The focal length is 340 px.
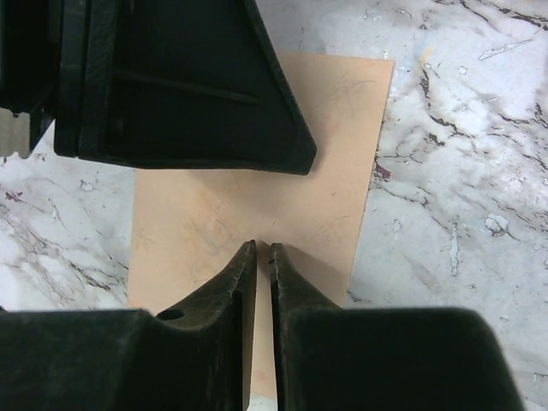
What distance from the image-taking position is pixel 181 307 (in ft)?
0.264

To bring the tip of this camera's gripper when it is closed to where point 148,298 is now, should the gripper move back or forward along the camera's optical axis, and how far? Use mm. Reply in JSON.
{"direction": "forward", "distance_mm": 30}

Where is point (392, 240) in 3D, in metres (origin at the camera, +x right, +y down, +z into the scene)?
(0.047, 0.013, 0.137)

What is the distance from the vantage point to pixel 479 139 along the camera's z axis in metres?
0.122

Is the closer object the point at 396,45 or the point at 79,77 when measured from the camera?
the point at 79,77

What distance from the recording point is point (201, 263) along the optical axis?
0.166 metres

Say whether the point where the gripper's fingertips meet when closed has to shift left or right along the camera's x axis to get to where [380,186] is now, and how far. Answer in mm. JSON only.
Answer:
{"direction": "right", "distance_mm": 48}

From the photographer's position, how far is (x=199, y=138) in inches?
4.12

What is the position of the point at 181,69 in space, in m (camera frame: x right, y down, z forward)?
(-0.026, -0.038, 0.092)

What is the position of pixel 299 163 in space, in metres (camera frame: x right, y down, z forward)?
(0.009, -0.017, 0.130)

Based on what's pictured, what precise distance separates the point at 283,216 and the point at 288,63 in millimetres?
64

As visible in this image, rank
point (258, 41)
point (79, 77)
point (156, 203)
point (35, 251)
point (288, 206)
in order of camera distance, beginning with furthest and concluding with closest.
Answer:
point (35, 251) → point (156, 203) → point (288, 206) → point (258, 41) → point (79, 77)

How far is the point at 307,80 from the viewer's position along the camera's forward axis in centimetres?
13.7

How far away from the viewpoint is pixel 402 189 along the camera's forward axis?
0.132m

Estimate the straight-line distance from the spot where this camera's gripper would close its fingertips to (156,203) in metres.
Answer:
0.062

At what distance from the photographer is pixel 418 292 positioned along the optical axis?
13.7 centimetres

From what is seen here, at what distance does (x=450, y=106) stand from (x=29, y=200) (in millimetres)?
226

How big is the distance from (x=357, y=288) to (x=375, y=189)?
43 mm

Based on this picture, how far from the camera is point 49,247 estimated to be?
0.197 metres

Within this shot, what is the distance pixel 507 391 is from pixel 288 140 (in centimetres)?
10.3

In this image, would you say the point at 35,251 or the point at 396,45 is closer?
the point at 396,45

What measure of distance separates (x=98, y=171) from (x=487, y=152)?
181 millimetres

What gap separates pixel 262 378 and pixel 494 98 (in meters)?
0.157

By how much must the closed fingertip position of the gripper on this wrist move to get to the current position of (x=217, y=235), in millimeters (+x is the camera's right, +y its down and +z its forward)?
(-22, -6, 11)

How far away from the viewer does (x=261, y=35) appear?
9.7 centimetres

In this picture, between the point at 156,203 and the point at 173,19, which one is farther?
the point at 156,203

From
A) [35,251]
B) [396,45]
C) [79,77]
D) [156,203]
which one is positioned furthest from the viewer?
[35,251]
